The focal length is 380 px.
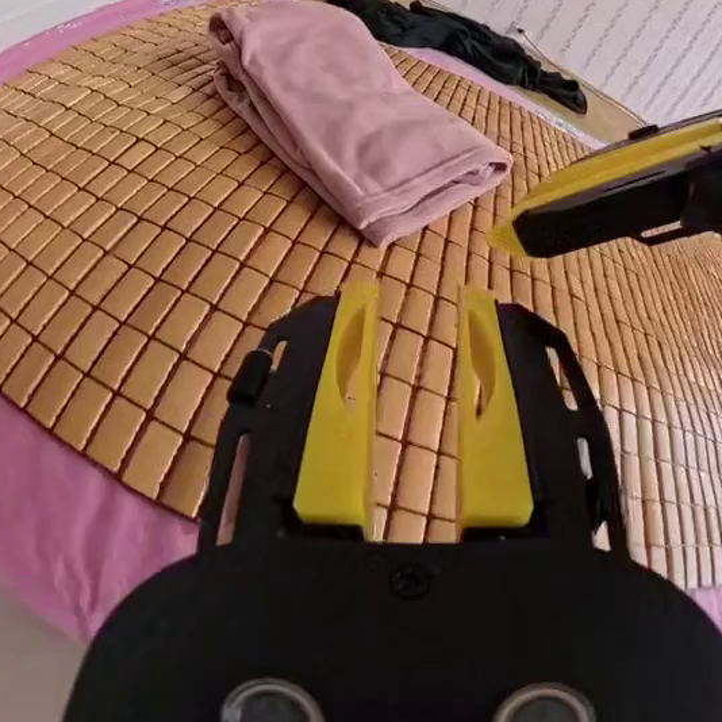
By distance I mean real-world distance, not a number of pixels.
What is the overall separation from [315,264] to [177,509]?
177 mm

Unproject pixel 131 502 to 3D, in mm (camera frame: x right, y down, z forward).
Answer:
(-115, 74, 170)

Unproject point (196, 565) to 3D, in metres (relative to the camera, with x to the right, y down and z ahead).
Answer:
(-0.028, 0.035, 0.057)

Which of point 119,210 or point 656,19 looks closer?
point 119,210

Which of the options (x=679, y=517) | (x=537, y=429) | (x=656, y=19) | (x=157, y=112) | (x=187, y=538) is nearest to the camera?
(x=537, y=429)

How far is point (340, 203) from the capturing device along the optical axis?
0.924 feet

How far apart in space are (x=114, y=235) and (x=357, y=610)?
27.4 cm

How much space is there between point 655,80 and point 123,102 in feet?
6.401

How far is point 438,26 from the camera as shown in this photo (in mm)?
602

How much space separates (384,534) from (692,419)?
34.0cm

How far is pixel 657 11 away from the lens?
0.769 metres

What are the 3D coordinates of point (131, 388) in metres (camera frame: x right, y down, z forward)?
(-0.125, 0.020, 0.193)

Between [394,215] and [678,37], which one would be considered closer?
[394,215]

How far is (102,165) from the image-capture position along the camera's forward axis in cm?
25.2

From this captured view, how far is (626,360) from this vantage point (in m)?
0.309

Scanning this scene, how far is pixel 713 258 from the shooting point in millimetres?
545

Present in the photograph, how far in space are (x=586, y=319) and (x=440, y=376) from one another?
182 mm

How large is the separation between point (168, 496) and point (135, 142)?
0.291 metres

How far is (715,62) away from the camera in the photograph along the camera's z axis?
2.650 feet

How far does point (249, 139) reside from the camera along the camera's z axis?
312 mm

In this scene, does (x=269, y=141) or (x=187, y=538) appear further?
(x=269, y=141)

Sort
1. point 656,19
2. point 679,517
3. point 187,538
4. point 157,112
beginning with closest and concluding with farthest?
point 187,538 → point 679,517 → point 157,112 → point 656,19

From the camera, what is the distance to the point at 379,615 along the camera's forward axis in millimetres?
50
